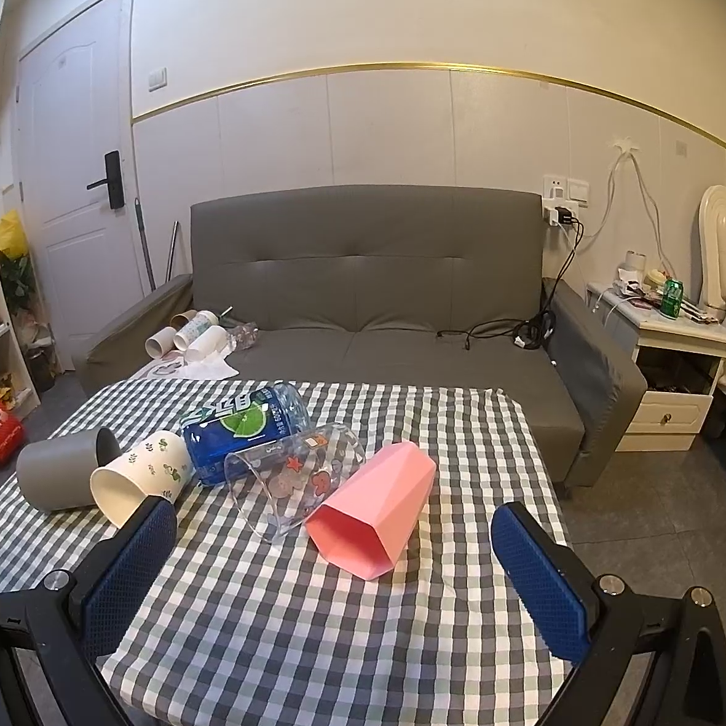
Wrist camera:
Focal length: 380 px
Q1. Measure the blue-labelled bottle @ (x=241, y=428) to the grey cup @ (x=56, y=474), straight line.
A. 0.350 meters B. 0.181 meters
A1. B

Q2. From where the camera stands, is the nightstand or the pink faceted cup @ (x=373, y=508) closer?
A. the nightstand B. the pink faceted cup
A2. B

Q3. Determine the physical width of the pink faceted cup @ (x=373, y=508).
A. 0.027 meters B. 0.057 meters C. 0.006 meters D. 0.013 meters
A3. B

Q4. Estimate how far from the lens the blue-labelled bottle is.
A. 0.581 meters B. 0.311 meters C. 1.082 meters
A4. B

